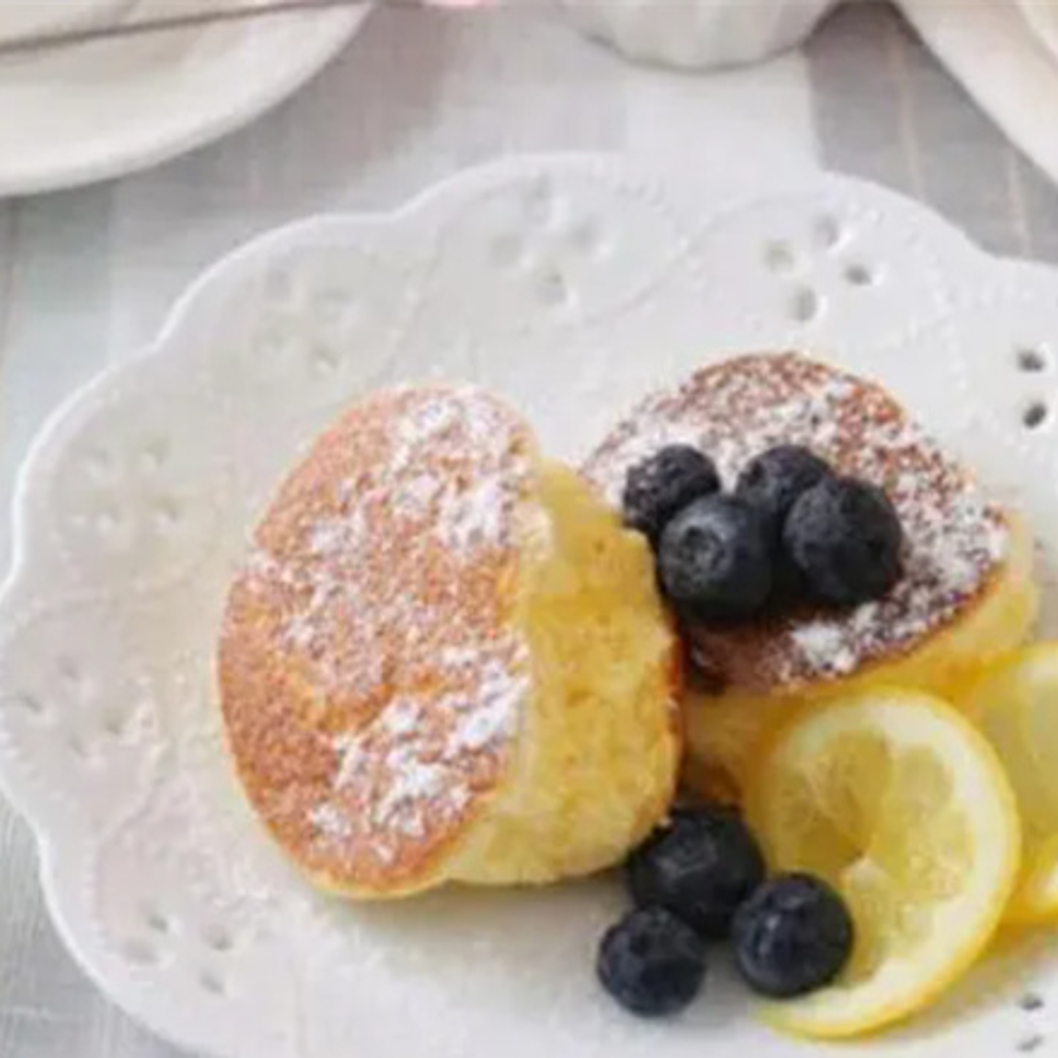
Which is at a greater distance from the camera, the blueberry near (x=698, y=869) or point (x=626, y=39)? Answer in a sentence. Point (x=626, y=39) lies farther out.
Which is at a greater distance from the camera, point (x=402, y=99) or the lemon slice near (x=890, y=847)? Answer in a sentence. Point (x=402, y=99) lies farther out.
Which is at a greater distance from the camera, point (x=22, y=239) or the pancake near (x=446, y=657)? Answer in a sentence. Point (x=22, y=239) lies farther out.
